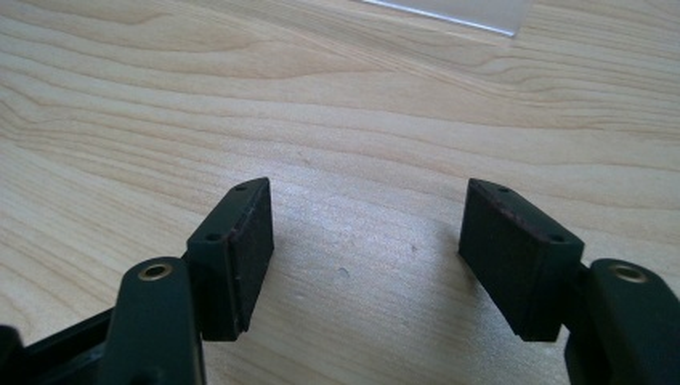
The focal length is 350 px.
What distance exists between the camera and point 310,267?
10.4cm

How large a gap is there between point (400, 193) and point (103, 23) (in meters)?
0.155

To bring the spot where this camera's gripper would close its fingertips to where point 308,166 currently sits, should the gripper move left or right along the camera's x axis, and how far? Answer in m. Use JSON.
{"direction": "left", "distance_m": 0.019}

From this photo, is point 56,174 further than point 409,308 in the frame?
Yes

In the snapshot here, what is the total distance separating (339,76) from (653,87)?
0.415ft

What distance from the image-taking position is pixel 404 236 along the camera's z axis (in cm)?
10.9

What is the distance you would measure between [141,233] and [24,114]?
75 millimetres

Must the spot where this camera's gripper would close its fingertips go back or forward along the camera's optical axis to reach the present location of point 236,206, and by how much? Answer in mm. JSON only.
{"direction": "back", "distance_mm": 37}

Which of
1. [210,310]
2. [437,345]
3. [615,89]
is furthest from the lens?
[615,89]

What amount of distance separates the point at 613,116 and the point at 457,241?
0.084 m

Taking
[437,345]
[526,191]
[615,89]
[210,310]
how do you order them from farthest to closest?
[615,89]
[526,191]
[437,345]
[210,310]

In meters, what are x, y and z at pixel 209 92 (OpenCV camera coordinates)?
(-0.051, -0.039, 0.137)

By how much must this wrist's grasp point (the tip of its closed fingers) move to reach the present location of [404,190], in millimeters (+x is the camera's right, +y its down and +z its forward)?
(13, -7, 4)

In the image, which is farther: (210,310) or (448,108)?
(448,108)

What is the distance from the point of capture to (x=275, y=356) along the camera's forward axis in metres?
0.092

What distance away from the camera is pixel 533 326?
6.6 cm

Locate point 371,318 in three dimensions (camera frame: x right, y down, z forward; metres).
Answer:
(0.009, 0.035, 0.097)

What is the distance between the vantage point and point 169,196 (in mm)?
115

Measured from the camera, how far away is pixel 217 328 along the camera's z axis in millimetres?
65

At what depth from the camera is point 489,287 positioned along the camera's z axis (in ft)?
0.263

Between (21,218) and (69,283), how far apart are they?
0.031m

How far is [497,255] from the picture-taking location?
7.6cm

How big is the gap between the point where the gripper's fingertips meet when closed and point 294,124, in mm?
44

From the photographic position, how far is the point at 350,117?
131 mm

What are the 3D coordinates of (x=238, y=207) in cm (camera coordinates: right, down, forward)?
(-2.2, 0.3, 7.4)

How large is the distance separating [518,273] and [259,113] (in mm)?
102
